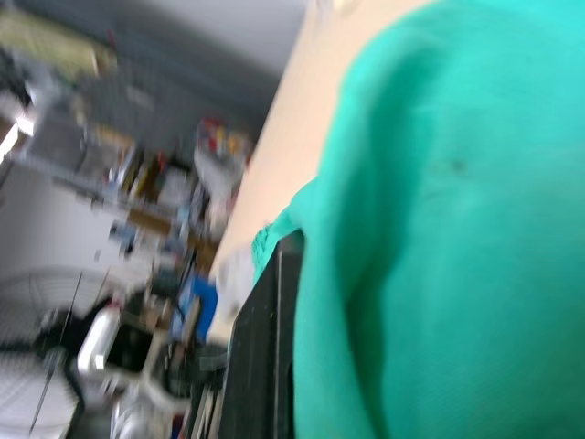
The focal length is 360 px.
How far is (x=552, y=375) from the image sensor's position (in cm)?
7.5

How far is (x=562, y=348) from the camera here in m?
0.076

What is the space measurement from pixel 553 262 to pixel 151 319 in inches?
11.66

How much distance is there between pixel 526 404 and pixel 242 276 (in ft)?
1.756

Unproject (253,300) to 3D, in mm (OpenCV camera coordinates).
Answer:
(-8, 17, 73)

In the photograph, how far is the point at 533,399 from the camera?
0.074 meters

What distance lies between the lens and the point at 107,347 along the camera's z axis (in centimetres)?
26.9

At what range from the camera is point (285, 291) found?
0.067 metres

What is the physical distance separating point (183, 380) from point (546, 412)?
0.888ft

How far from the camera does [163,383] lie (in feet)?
0.929

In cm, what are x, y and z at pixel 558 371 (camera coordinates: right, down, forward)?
(5.6, 3.3, 7.5)

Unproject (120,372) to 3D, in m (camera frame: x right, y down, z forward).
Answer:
(-0.130, 0.118, 0.270)

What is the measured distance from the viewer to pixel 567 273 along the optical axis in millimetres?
83

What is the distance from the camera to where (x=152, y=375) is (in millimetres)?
282

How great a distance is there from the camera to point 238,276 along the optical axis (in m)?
0.611
